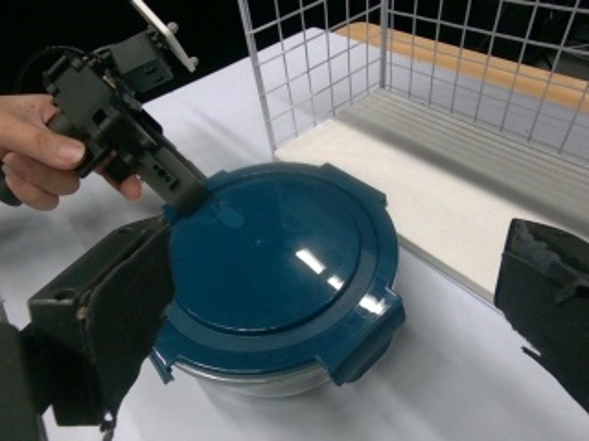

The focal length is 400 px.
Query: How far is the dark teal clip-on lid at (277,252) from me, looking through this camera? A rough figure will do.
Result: around 21 centimetres
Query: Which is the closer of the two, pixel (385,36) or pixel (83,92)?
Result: pixel (83,92)
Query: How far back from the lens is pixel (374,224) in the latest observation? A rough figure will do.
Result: around 22 centimetres
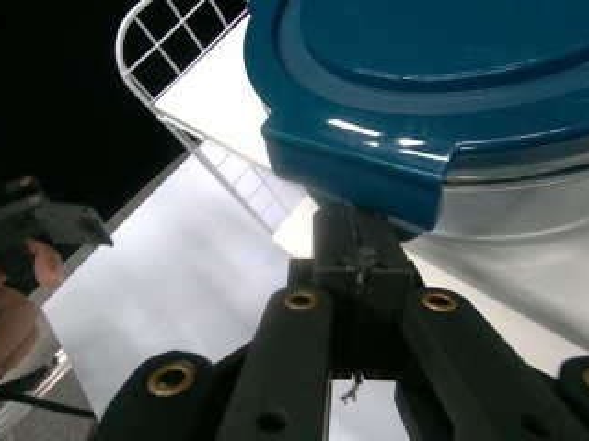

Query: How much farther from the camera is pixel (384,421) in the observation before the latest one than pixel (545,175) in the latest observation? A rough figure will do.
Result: 13 centimetres
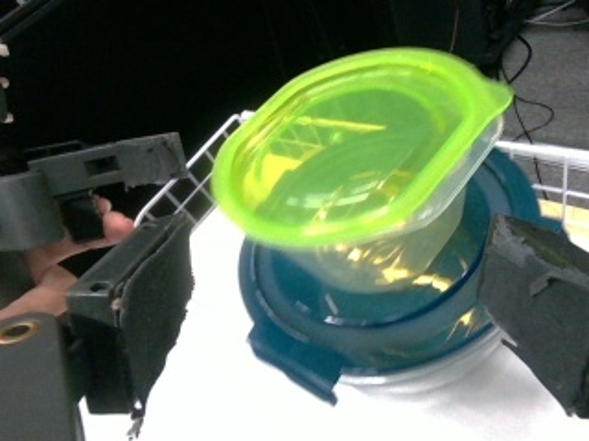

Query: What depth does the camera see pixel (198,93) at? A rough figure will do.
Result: around 127 centimetres
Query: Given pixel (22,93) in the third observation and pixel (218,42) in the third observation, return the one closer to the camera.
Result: pixel (22,93) in the third observation
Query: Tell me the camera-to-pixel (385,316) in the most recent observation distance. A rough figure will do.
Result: around 16 centimetres
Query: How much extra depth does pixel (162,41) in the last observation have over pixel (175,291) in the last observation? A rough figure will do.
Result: around 106 centimetres
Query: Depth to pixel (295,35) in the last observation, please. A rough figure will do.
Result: around 147 centimetres
